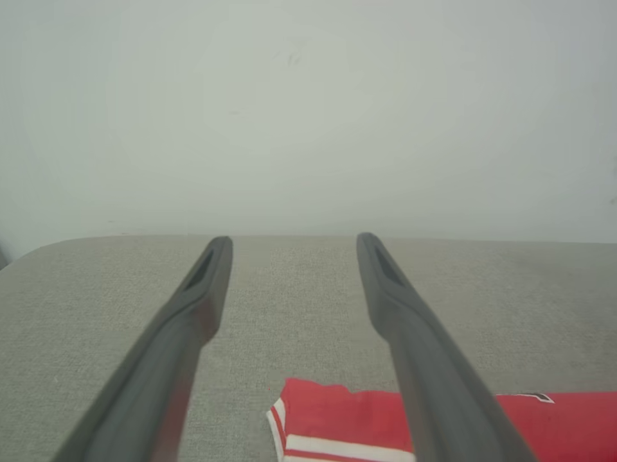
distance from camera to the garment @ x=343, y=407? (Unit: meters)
The garment @ x=343, y=407 sits about 0.251 m away.
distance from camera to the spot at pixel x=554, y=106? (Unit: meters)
The spot at pixel x=554, y=106 sits about 0.597 m away.
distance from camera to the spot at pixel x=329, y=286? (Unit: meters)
The spot at pixel x=329, y=286 sits about 0.388 m away.
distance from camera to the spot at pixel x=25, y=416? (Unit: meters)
The spot at pixel x=25, y=416 sits about 0.239 m away.
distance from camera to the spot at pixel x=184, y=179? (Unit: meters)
The spot at pixel x=184, y=179 sits about 0.636 m away.
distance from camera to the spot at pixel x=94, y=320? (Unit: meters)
The spot at pixel x=94, y=320 sits about 0.327 m away.
